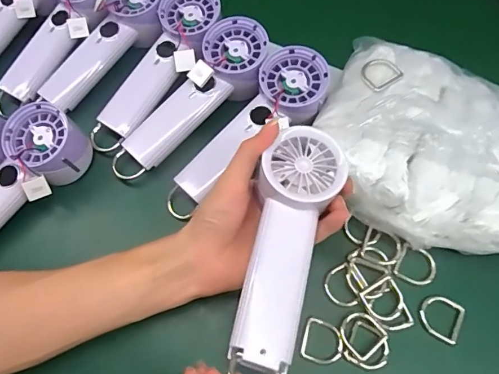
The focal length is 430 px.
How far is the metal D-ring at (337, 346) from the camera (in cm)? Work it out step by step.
Edges: (321, 319), (321, 365)
Real size ≈ 3.8 cm
Size in pixels = 365 − 319 = 46 px
Depth = focal length × real size ÷ size in pixels = 430 × 3.8 ÷ 46 = 35.5 cm
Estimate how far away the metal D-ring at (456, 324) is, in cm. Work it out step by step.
Edges: (418, 311), (461, 326)
Real size ≈ 3.8 cm
Size in pixels = √((461 − 418)² + (326 − 311)²) = 46 px
Depth = focal length × real size ÷ size in pixels = 430 × 3.8 ÷ 46 = 35.5 cm
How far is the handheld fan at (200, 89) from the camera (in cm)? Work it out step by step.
Edges: (253, 19), (128, 182)
Real size ≈ 19.9 cm
Size in pixels = √((253 − 128)² + (182 − 19)²) = 205 px
Depth = focal length × real size ÷ size in pixels = 430 × 19.9 ÷ 205 = 41.7 cm
